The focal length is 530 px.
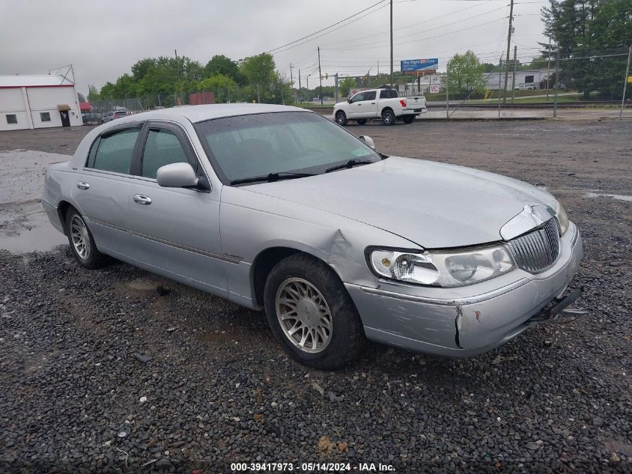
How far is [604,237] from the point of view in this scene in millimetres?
5514

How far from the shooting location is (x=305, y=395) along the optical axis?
3063 mm

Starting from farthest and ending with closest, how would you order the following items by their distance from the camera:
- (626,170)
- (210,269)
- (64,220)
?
1. (626,170)
2. (64,220)
3. (210,269)

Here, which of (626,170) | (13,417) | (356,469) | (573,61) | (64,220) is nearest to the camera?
(356,469)

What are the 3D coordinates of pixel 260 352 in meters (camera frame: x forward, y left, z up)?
(3.59, 0.38, -0.79)

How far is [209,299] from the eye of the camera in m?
4.55

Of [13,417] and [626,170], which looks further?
[626,170]

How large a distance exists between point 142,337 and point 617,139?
14051 millimetres

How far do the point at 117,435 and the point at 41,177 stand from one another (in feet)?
38.4

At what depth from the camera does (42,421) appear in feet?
9.65

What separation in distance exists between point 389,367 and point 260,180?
152cm

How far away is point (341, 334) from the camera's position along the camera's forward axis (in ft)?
9.86

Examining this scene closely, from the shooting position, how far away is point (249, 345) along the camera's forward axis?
12.1 feet

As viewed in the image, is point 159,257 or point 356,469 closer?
point 356,469

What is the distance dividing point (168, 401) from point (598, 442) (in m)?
2.29

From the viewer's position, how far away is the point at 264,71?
7576 centimetres

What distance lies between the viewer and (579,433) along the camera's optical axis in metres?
2.60

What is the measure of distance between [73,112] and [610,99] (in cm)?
5382

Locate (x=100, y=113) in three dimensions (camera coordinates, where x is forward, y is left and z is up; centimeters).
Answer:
(6152, 2522, 1447)

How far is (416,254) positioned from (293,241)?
752 millimetres

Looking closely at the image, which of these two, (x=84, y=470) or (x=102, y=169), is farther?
(x=102, y=169)

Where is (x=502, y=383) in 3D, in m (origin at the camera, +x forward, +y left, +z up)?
(3.06, -1.08, -0.86)

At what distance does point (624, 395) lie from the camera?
9.40 ft
